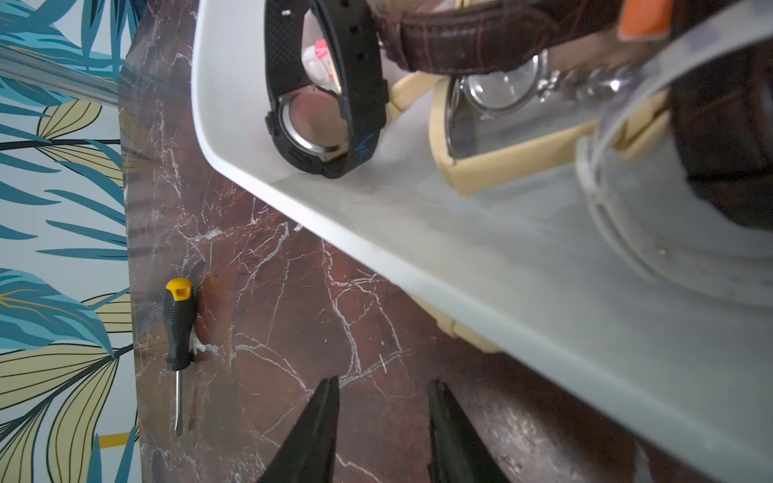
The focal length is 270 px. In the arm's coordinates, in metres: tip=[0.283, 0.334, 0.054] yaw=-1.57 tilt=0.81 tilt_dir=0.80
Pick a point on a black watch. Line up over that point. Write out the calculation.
Black watch: pixel (364, 84)
Where the gripper would land: (434, 357)
Offset right in the picture ≈ -0.006 m
Offset up in the picture ≈ 0.105 m
Picture right, in the arm's axes = (cos(yaw), sin(yaw)) = (cos(-1.57), sin(-1.57)) = (0.001, -1.000)
Picture up, in the arm's axes = (-sin(yaw), cos(yaw)) = (1.000, 0.001)
Move = offset right × picture right + offset up × picture up = -0.006 × (0.001, -1.000) + 0.105 × (1.000, 0.001) = (0.105, 0.006) m
Goal = tip + move = (0.283, 0.334) + (0.105, 0.006) = (0.388, 0.340) m
Length of the move = √(0.105² + 0.006²) = 0.105 m
Lined up before the move (within 0.02 m)? 0.105 ≥ 0.02, so no
